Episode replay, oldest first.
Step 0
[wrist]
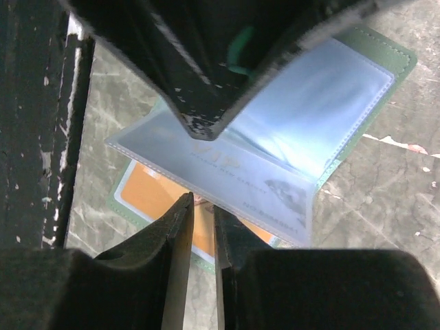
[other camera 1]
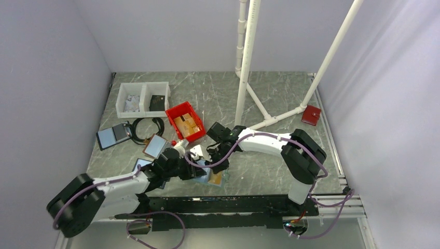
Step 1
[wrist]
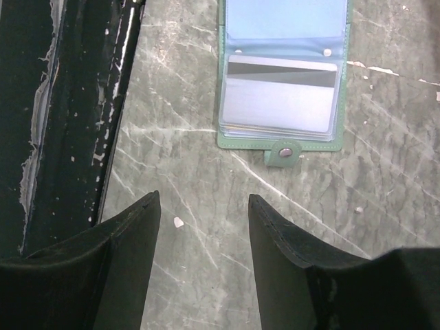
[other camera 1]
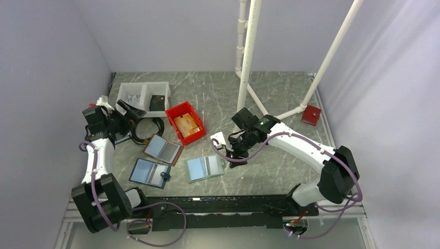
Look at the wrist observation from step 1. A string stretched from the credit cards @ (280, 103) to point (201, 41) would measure 85 mm.
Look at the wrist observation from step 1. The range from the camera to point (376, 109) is 248 mm.
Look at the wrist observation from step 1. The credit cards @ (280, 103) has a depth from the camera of 241 mm.
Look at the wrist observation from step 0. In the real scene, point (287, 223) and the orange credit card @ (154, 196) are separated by 90 mm, point to point.
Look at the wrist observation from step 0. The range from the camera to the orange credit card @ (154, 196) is 184 mm.
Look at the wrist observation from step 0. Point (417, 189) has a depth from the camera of 159 mm.
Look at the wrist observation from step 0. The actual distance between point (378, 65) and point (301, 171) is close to 65 mm.
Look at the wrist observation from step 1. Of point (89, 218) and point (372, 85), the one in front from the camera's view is point (372, 85).
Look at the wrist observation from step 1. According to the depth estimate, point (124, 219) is 105 mm from the camera.
